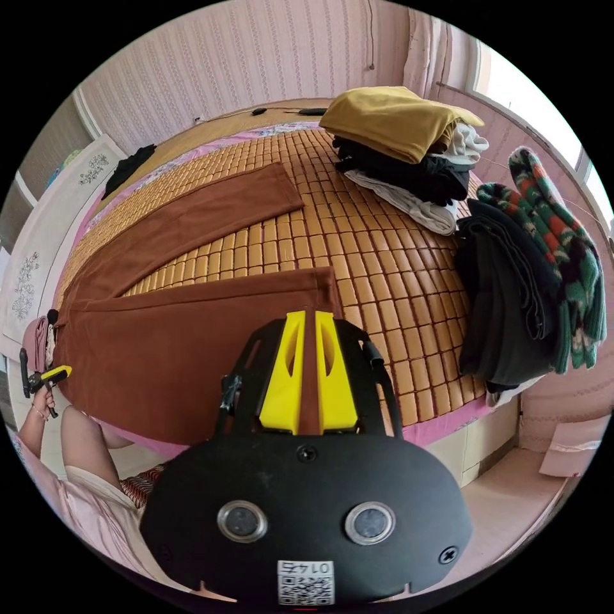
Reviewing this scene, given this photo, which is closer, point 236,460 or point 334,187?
point 236,460

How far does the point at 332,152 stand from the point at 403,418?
563 mm

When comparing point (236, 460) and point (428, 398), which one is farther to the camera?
point (428, 398)

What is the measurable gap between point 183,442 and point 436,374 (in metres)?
0.343

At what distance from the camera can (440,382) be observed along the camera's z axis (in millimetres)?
177

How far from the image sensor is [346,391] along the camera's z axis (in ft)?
0.223

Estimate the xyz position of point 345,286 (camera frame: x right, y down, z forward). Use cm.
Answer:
(4.9, -3.4, 22.7)

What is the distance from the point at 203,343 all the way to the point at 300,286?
145 millimetres

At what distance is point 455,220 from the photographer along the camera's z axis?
0.239m

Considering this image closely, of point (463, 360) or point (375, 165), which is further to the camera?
point (375, 165)

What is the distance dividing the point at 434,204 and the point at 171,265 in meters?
0.485

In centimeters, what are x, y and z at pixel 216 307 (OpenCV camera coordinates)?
(-12.3, -0.6, 22.3)

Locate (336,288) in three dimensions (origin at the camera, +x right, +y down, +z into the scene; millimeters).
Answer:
(36, -30, 228)

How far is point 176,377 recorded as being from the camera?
0.196 metres

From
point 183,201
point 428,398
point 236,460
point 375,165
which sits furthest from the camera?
point 183,201

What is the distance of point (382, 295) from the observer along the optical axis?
21.8 centimetres

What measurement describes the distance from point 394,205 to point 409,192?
0.167 feet

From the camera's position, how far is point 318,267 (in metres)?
0.234

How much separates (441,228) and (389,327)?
0.204m

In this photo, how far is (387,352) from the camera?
19.7 centimetres

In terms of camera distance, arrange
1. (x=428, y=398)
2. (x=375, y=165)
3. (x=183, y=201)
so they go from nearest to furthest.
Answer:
(x=428, y=398), (x=375, y=165), (x=183, y=201)

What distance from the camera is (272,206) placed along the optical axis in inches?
11.07

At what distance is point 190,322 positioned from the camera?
219mm
